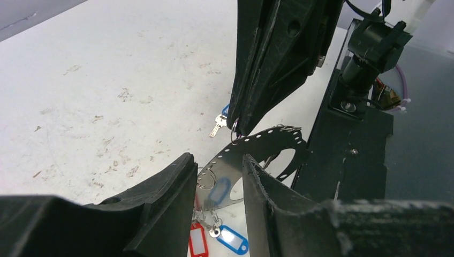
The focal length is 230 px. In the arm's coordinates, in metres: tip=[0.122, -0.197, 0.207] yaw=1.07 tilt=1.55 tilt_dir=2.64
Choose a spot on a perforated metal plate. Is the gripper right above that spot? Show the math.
Perforated metal plate: pixel (219, 175)
Spot straight below the gripper: (208, 236)
Offset right in the image ≈ 0.004 m
Offset up in the image ≈ 0.012 m
Image right, in the arm's axes = (cos(yaw), sin(yaw)) = (cos(1.07), sin(1.07)) = (0.480, 0.877)
Image up, in the arm's axes = (-sin(yaw), cos(yaw)) = (-0.877, 0.480)
Move = offset right × image right + offset up × image up = 0.004 × (0.480, 0.877) + 0.012 × (-0.877, 0.480) = (-0.009, 0.009) m
New position = tip + move = (0.122, -0.197) + (-0.009, 0.009) = (0.113, -0.188) m
Distance to move = √((-0.009)² + 0.009²) = 0.013 m
Lined up (within 0.02 m)? 0.013 < 0.02, so yes
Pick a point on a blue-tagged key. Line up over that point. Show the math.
Blue-tagged key: pixel (231, 238)
Spot straight below the gripper: (208, 236)
Offset right in the image ≈ 0.030 m
Offset up in the image ≈ -0.003 m
Image right, in the arm's axes = (cos(yaw), sin(yaw)) = (cos(1.07), sin(1.07)) = (0.480, 0.877)
Image up, in the arm's axes = (-sin(yaw), cos(yaw)) = (-0.877, 0.480)
Move = offset right × image right + offset up × image up = 0.030 × (0.480, 0.877) + (-0.003) × (-0.877, 0.480) = (0.017, 0.025) m
New position = tip + move = (0.122, -0.197) + (0.017, 0.025) = (0.139, -0.172) m
Distance to move = √(0.017² + 0.025²) = 0.030 m
Lined up before moving (within 0.02 m)? 0.030 ≥ 0.02, so no
